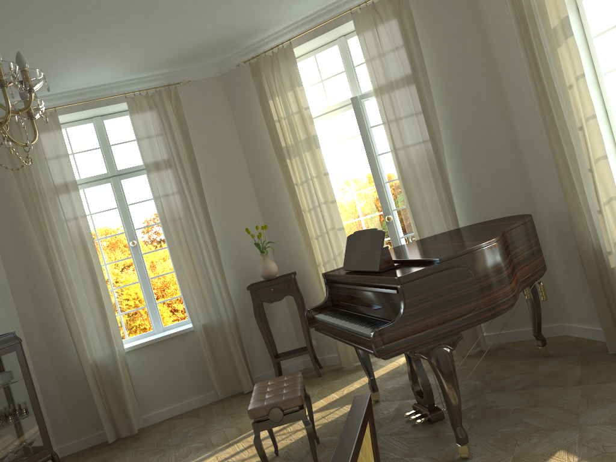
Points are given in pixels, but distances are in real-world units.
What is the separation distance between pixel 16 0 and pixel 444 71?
3498 mm

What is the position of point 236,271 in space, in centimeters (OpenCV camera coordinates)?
(-81, 46, 600)

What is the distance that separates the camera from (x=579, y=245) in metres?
4.03

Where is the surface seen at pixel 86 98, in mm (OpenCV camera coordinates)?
(-2357, -1410, 5671)

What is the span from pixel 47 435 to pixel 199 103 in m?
3.66

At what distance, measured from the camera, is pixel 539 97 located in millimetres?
4019

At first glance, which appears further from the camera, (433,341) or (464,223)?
(464,223)

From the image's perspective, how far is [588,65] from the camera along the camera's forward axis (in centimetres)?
410

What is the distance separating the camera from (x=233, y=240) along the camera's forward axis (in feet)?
19.7

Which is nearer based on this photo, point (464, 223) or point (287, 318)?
point (464, 223)

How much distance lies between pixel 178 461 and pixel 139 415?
1.25 m

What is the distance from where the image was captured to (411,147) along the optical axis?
197 inches

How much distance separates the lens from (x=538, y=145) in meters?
4.47

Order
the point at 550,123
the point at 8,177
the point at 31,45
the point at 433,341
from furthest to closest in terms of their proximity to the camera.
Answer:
the point at 8,177
the point at 31,45
the point at 550,123
the point at 433,341

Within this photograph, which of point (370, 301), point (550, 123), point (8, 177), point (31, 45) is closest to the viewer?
point (370, 301)

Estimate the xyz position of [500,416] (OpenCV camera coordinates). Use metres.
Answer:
(1.28, 1.24, 3.56)

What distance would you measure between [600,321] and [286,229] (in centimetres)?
322

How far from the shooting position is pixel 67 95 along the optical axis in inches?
220

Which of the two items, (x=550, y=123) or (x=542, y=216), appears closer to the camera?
(x=550, y=123)

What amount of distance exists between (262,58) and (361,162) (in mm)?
1512

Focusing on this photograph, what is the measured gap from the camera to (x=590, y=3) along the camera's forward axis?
13.1ft

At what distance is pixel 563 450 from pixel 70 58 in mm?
4852

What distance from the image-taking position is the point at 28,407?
15.5 feet
